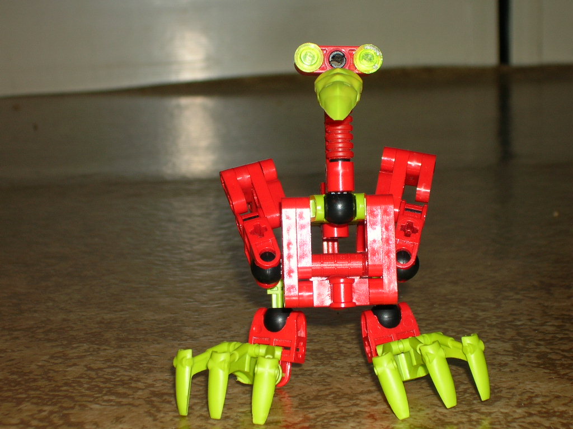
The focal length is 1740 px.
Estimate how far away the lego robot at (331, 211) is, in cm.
49.7
